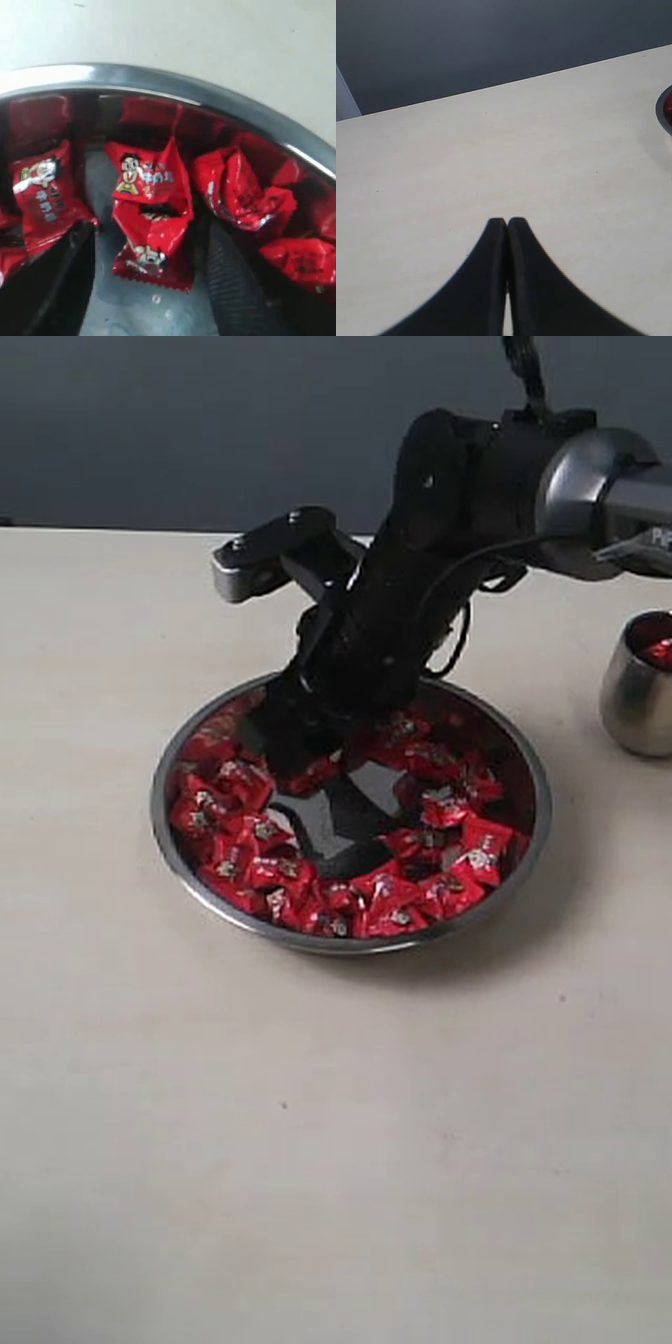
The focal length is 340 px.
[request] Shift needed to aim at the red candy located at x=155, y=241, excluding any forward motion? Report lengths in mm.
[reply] right by 0 mm, up by 4 mm
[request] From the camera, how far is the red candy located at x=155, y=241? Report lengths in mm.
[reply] 115 mm
